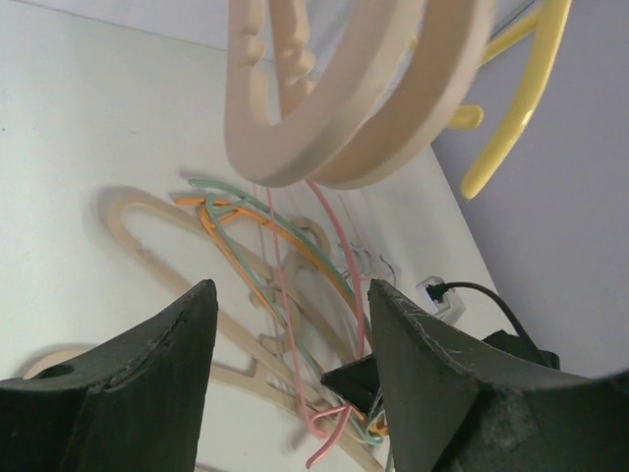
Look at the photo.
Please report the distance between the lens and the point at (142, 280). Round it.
Approx. 44cm
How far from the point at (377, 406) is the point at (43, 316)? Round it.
Approx. 35cm
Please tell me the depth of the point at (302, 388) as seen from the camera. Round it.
Approx. 50cm
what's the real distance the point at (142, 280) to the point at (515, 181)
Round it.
Approx. 74cm
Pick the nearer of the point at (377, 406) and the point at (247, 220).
The point at (377, 406)
